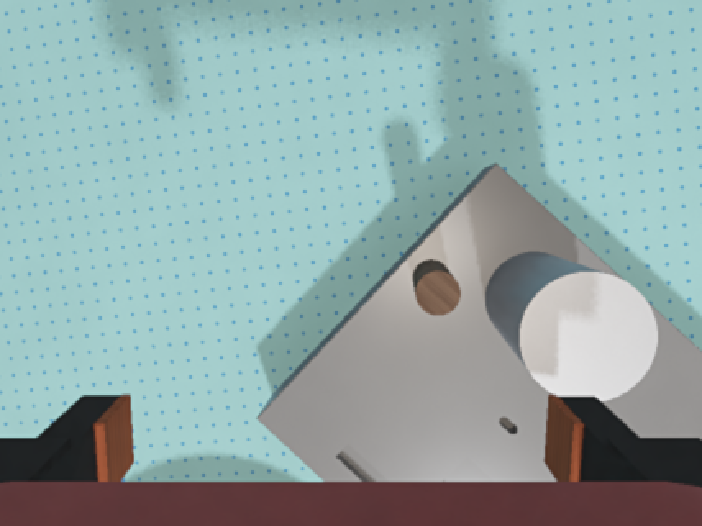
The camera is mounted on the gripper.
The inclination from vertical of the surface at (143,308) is 90 deg.
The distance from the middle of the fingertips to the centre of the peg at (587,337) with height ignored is 3 in.
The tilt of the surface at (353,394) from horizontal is 0 deg.
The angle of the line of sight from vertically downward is 8 deg.
